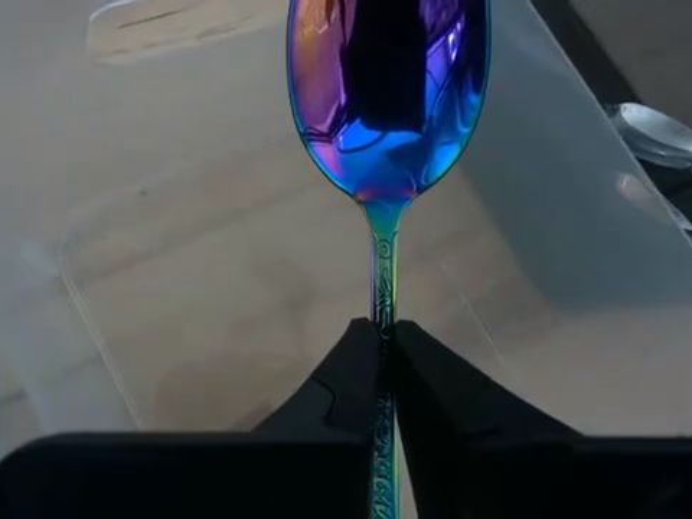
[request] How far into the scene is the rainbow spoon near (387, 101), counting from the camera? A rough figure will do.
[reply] Looks like 10 centimetres.
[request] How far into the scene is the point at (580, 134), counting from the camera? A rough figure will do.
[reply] Looks like 23 centimetres.
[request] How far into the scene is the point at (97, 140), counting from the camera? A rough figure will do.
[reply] Looks like 16 centimetres.
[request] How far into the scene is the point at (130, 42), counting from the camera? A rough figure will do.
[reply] Looks like 17 centimetres.
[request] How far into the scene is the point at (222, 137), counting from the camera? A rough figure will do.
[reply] Looks like 17 centimetres.
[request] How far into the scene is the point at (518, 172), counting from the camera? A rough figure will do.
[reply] Looks like 21 centimetres.
